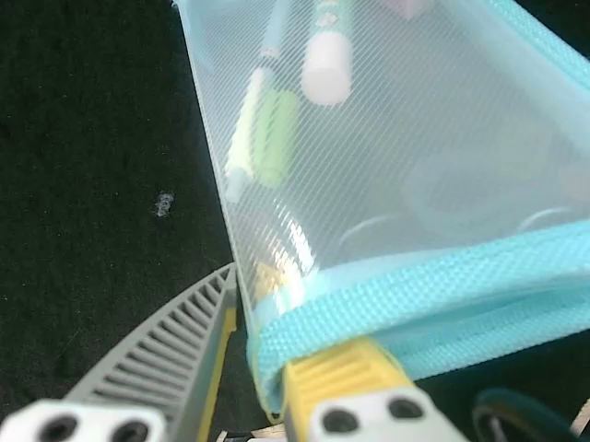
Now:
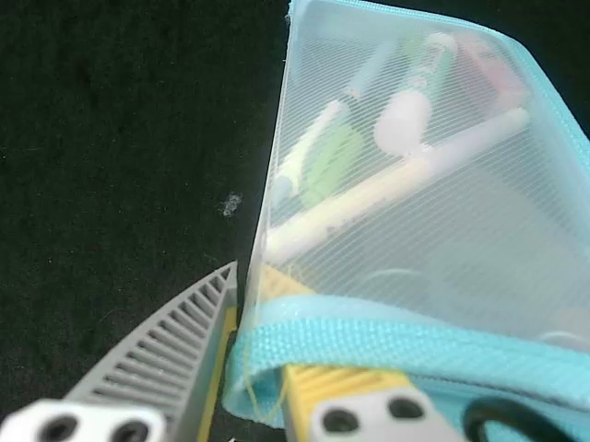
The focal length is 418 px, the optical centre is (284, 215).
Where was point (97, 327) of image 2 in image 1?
[67, 352]
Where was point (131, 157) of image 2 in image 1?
[55, 178]
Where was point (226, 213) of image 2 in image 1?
[160, 213]
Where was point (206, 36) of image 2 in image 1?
[99, 39]
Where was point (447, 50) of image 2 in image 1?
out of view
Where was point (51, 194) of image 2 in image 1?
out of view
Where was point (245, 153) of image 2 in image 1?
[167, 148]
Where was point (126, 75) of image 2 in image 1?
[30, 97]
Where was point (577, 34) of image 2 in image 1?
out of view
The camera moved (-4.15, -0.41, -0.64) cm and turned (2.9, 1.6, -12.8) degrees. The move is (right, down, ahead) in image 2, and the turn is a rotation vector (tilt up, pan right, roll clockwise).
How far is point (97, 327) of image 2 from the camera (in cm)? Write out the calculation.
In image 1: (67, 352)
Lens distortion: small
Corrected for the turn = (67, 352) rotated by (-2.9, -1.6, 12.8) degrees = (20, 323)
Disparity in x = 20 − 97 = -77 px
Pixels from centre = 20 − 284 = -264 px
Depth = (focal length × move right − pixels from centre × move ahead) ÷ disparity = (418 × (-4.15) − (-264) × (-0.64)) ÷ (-77) = (-1734.7 − 168.96) ÷ (-77) = -1903.66 ÷ (-77) = 24.7 cm
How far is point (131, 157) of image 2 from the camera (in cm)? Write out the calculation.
In image 1: (55, 178)
Lens distortion: small
Corrected for the turn = (55, 178) rotated by (-2.9, -1.6, 12.8) degrees = (53, 147)
Disparity in x = 53 − 131 = -78 px
Pixels from centre = 53 − 284 = -231 px
Depth = (focal length × move right − pixels from centre × move ahead) ÷ disparity = (418 × (-4.15) − (-231) × (-0.64)) ÷ (-78) = (-1734.7 − 147.84) ÷ (-78) = -1882.54 ÷ (-78) = 24.1 cm
